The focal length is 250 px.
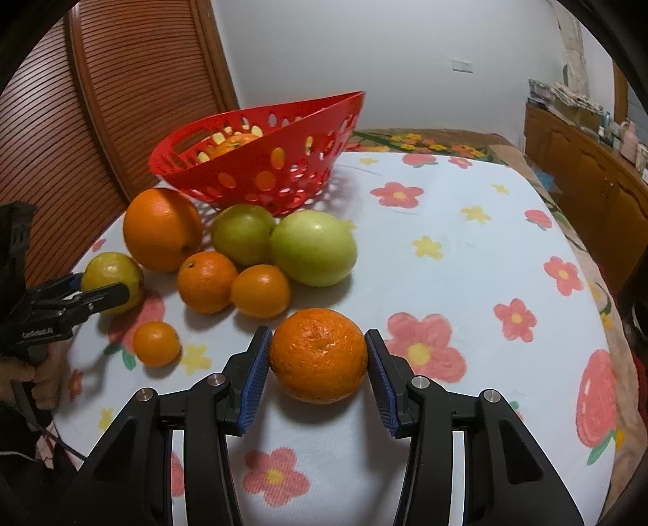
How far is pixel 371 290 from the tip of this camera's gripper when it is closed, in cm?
5.3

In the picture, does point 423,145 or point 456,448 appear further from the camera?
point 423,145

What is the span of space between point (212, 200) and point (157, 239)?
61mm

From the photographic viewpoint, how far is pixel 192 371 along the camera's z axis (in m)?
0.139

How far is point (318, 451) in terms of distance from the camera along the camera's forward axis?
9.8 cm

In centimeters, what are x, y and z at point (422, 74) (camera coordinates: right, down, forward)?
(79.3, -145.6, 132.4)

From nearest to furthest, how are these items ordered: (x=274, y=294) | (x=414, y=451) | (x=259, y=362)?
(x=414, y=451), (x=259, y=362), (x=274, y=294)

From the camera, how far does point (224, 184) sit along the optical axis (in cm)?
17.4

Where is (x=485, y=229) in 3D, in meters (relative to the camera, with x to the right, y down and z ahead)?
(0.149, -0.034, 0.183)

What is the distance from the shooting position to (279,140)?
148mm

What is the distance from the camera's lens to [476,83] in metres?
1.206

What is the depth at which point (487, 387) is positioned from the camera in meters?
0.100

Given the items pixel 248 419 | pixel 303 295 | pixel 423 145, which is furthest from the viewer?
pixel 423 145

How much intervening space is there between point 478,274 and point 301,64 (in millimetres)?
2127

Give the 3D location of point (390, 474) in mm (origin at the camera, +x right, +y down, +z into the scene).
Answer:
(35, 97, 83)

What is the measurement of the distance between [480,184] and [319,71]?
1952mm

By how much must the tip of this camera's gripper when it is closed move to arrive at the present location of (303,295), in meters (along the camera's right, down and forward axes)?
(-0.010, -0.018, 0.040)

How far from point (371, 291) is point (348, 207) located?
0.104 meters

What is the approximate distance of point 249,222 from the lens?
6.66 inches

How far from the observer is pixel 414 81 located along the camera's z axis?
1.391 meters

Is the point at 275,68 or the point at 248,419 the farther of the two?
the point at 275,68

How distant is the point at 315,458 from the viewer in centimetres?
9.6

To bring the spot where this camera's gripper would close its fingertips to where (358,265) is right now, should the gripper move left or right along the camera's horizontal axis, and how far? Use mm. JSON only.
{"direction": "right", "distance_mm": 29}

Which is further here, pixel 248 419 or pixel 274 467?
pixel 274 467

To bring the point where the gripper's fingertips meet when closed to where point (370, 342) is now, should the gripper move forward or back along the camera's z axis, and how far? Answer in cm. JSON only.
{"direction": "back", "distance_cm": 2.5}

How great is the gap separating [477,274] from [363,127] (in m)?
2.052

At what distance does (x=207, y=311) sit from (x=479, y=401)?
0.161m
